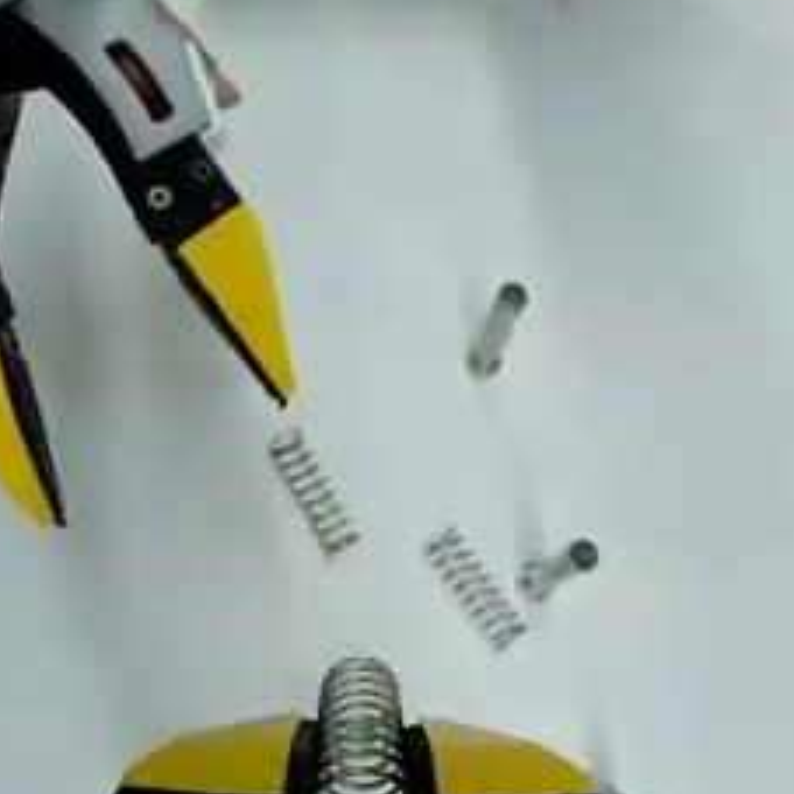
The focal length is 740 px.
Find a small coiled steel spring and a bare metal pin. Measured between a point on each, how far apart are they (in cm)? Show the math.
Small coiled steel spring: pixel (484, 599), depth ≈ 28.3 cm
Bare metal pin: pixel (484, 355), depth ≈ 31.3 cm
Difference in the image plane ≈ 9.9 cm
Depth difference = 31.3 - 28.3 = 3.0 cm
Straight-line distance = √(difference in the image plane² + depth difference²) = √(9.9² + 3.0²) = 10.3 cm
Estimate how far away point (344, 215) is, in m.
0.35
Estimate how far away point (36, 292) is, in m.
0.33
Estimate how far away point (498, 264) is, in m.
0.35
